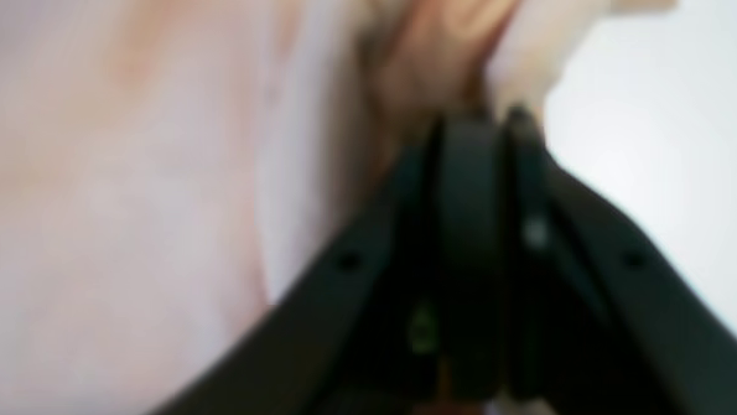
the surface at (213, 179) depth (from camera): 15.3 centimeters.
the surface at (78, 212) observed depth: 15.9 centimeters.
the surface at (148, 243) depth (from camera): 15.7 centimeters.
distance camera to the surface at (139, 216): 15.7 centimeters.
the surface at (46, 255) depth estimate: 16.1 centimeters.
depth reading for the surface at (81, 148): 15.9 centimeters.
